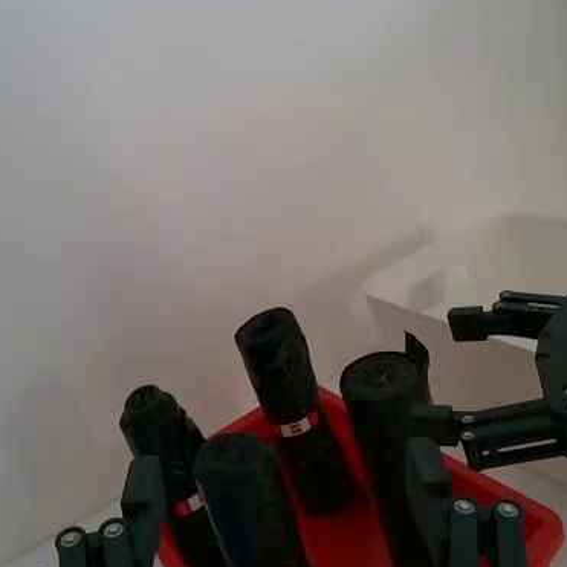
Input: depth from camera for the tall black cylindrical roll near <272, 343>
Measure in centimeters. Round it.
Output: 39cm
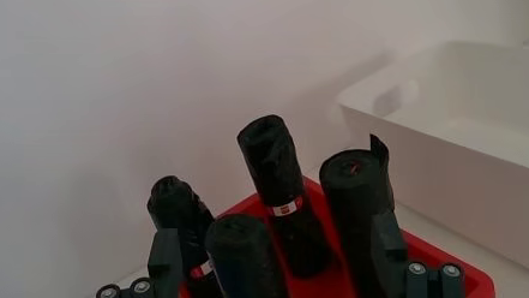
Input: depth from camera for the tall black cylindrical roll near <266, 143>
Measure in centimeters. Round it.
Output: 39cm
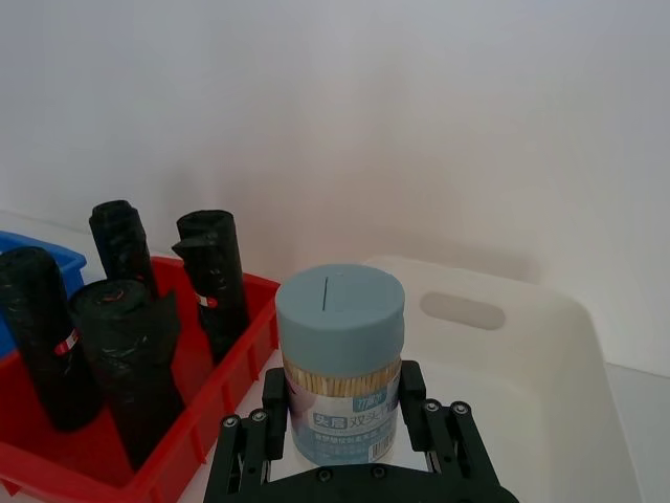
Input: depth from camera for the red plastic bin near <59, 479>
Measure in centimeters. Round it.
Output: 25cm
